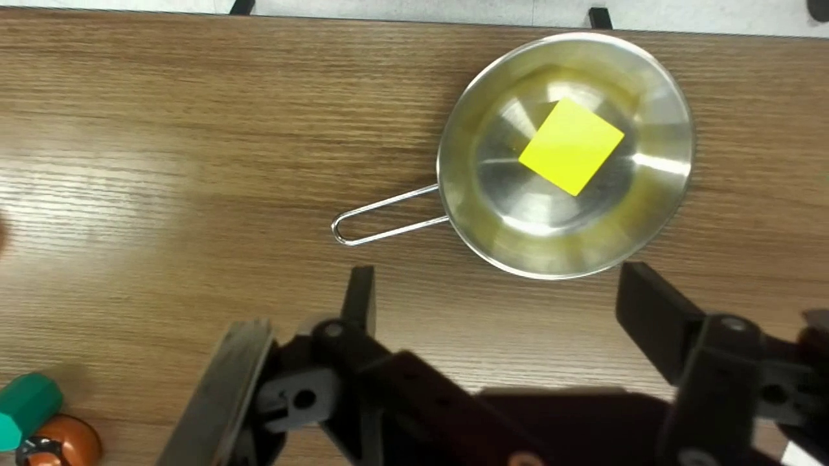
Would the silver pan at (x=551, y=235) have to move leftward in the picture to reach its centre? Answer: Yes
Assuming grippers parked at each side edge of the image and the closer one picks things up, will the right gripper pick up the bright yellow block at (x=571, y=146)? Answer: Yes
